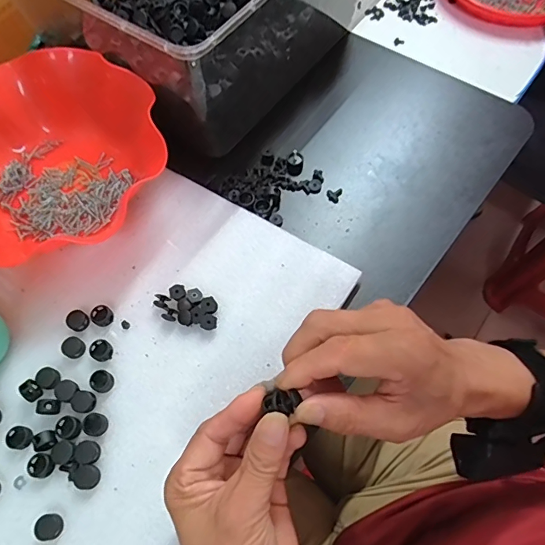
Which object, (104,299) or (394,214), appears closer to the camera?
(104,299)

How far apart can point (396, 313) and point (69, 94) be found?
0.390m

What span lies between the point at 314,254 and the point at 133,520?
0.833 ft

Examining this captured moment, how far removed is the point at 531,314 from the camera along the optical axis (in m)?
1.151

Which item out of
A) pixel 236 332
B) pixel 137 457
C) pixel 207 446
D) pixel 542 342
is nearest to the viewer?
pixel 207 446

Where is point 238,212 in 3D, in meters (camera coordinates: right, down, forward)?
(-0.032, -0.056, 0.419)

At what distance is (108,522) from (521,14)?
2.736ft

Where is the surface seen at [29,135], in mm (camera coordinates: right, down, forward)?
(-257, -145, 466)

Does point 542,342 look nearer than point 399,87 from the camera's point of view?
No

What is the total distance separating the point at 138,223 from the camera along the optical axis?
419mm

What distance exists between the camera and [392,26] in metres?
0.711

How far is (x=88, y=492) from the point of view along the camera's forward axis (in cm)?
31.8

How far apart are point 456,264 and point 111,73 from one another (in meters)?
1.236

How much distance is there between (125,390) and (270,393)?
0.151m

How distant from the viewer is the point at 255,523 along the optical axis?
235mm

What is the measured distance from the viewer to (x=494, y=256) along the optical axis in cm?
140.6

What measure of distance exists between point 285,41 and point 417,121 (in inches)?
6.21

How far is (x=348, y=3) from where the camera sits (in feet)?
1.674

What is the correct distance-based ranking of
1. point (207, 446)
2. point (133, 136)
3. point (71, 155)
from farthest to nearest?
point (71, 155)
point (133, 136)
point (207, 446)

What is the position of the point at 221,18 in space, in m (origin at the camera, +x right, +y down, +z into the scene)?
(-0.057, -0.282, 0.503)

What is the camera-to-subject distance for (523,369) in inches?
11.82

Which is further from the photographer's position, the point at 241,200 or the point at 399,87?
the point at 399,87

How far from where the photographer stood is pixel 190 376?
0.353m
